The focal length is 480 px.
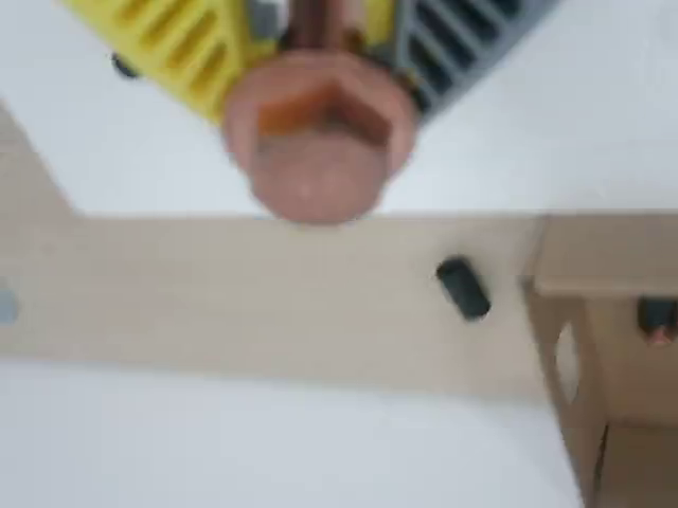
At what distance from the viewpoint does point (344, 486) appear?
35.9 centimetres

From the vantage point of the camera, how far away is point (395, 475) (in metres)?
0.37

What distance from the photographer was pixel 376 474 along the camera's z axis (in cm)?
36.7

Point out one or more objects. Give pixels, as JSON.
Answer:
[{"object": "copper bolt", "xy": [319, 139]}]

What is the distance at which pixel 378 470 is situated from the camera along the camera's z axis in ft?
1.22

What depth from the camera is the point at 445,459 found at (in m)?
0.38

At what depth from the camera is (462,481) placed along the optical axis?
0.36m
